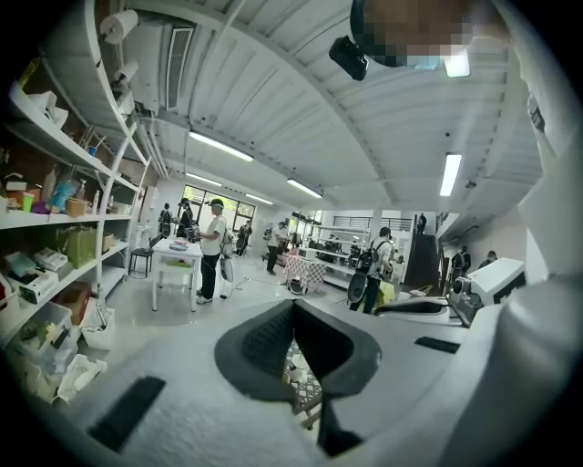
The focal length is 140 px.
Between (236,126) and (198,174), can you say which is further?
(198,174)

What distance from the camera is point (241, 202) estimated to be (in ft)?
17.296

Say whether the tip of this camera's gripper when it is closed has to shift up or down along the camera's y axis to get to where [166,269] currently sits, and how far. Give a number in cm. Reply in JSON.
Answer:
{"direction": "down", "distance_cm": 39.0}

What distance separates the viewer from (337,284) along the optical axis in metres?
3.960

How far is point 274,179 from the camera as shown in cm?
401.6

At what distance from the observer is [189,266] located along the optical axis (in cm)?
146.9

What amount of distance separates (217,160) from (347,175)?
3.493m

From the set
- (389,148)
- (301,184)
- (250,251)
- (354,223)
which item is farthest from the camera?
(250,251)

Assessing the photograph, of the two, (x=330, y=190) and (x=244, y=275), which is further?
(x=330, y=190)

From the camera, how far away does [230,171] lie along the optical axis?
391.5cm

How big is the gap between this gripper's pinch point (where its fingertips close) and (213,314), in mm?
2080

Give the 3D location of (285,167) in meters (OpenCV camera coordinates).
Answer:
(-0.148, -1.628, 3.246)

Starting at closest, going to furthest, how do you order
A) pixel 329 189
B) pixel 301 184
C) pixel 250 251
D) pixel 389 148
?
pixel 389 148 < pixel 301 184 < pixel 329 189 < pixel 250 251

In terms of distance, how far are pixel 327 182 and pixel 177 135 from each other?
392.0cm

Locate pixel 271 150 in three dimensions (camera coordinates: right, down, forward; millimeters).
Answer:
(-434, -1728, 2649)

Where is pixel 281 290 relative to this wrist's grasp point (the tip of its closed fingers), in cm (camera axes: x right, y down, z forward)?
(-24.4, 125.9, 284.0)

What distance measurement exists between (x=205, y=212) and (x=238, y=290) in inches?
160.82

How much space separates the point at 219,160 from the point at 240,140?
133.9 centimetres

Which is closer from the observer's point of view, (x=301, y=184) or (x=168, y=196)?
(x=301, y=184)

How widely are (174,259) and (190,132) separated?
1959 millimetres

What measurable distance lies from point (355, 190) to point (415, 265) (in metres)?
3.881

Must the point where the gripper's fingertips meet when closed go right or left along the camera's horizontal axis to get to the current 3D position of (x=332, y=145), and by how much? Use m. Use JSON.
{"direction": "right", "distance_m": 0.702}

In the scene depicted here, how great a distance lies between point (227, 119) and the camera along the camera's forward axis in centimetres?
180.7

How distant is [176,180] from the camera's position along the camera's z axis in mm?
4234

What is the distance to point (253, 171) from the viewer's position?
3.697 metres

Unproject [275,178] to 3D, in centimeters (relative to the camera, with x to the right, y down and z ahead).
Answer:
(-47.5, -161.5, 392.5)

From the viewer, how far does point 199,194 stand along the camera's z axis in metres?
4.793
